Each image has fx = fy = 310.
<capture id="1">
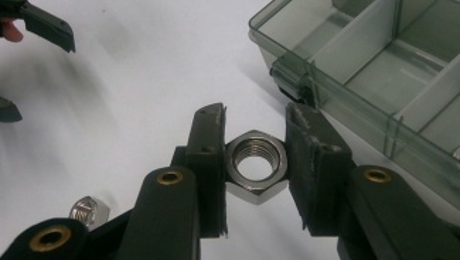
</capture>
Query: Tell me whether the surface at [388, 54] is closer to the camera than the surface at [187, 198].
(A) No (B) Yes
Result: (A) No
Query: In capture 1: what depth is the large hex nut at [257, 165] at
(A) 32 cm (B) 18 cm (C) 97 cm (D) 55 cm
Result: (B) 18 cm
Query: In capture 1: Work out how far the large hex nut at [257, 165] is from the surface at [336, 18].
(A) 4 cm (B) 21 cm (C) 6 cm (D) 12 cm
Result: (D) 12 cm
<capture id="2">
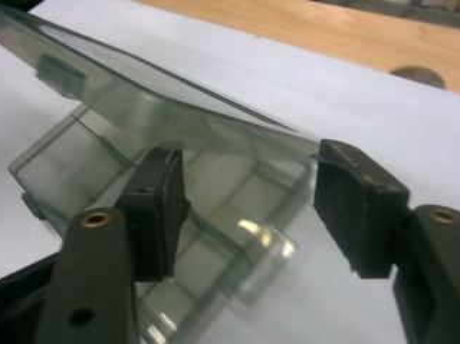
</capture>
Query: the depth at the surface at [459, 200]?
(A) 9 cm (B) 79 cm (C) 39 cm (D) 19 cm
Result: (D) 19 cm
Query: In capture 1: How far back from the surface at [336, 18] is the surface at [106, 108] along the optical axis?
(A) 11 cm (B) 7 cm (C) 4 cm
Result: (C) 4 cm
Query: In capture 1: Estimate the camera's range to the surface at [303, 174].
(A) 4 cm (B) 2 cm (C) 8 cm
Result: (C) 8 cm
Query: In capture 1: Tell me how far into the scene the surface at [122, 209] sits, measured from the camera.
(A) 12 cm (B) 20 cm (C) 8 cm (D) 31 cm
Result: (B) 20 cm
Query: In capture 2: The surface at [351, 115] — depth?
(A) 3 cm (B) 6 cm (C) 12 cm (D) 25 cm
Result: (D) 25 cm
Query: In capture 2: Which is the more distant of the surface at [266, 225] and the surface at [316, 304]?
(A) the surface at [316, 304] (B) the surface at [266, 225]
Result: (B) the surface at [266, 225]
